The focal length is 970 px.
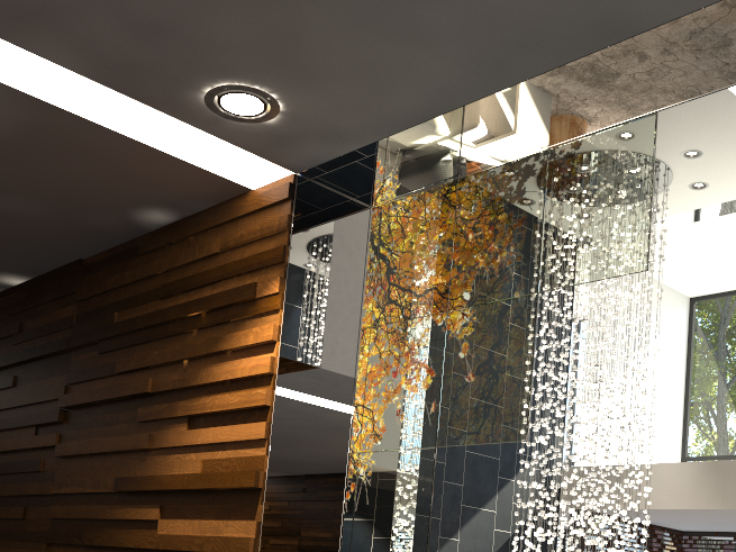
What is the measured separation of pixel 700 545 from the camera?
1217cm

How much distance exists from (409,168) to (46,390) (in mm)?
1823

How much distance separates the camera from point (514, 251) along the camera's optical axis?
3896 mm

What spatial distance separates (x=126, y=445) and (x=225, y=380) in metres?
0.56

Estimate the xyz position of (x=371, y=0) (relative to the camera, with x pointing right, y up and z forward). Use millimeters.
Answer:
(3, 541, 2127)

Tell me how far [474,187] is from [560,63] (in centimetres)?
187

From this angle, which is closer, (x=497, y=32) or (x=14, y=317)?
(x=497, y=32)

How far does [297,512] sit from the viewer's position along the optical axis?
270 centimetres

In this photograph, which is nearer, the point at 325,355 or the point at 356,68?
the point at 356,68

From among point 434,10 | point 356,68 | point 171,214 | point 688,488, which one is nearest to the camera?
point 434,10

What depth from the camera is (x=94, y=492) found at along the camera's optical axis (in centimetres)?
332

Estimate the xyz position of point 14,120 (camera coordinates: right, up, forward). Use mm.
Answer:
(-968, 415, 2754)

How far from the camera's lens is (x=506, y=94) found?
7.98ft

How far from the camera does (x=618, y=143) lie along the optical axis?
3.69m

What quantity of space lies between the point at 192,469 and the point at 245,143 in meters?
0.96

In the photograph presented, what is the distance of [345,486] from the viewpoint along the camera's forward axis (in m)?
2.85

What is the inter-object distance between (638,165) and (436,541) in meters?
6.42

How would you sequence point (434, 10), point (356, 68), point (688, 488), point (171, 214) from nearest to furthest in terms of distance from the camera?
point (434, 10) → point (356, 68) → point (171, 214) → point (688, 488)

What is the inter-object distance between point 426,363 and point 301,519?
4.78 feet

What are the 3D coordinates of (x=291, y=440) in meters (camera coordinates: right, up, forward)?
(-0.22, -0.46, 2.74)

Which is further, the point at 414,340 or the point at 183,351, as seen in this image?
the point at 414,340

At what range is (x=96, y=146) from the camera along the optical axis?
2869 millimetres

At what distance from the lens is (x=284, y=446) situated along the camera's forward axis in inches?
107
